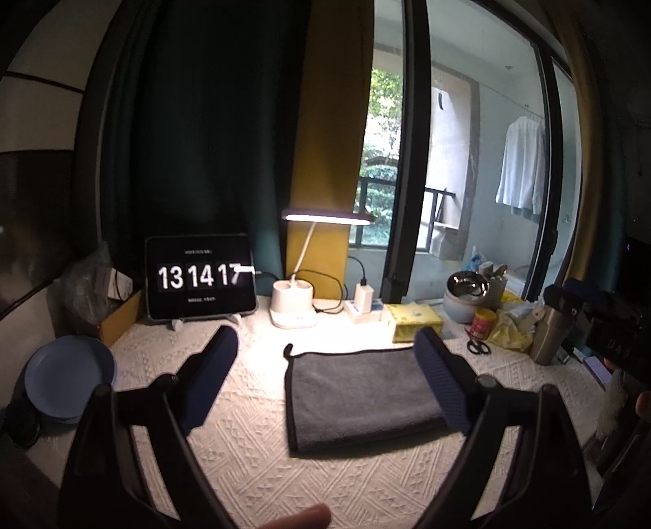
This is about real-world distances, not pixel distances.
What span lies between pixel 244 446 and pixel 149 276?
0.388 m

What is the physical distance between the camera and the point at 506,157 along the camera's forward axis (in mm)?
1527

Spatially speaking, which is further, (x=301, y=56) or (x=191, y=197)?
(x=191, y=197)

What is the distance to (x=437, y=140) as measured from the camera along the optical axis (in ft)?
7.678

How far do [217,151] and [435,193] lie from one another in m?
2.281

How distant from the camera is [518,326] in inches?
17.59

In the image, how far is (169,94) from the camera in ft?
1.240

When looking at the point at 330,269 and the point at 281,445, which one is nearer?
the point at 281,445

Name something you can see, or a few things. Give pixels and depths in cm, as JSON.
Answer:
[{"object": "desk", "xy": [252, 464], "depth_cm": 21.3}]

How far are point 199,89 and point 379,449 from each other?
72.1 cm

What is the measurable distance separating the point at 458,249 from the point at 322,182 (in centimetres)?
226.5

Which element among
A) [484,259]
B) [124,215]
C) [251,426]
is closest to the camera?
[251,426]

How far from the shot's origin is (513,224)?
6.137ft

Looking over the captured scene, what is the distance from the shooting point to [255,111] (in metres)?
0.419

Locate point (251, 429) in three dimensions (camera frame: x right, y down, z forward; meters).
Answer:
(-0.094, 0.219, 0.265)

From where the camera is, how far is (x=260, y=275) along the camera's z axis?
0.583 m

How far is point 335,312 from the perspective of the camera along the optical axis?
610 millimetres

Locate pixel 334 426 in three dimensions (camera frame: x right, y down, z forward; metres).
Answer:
(0.015, 0.209, 0.269)
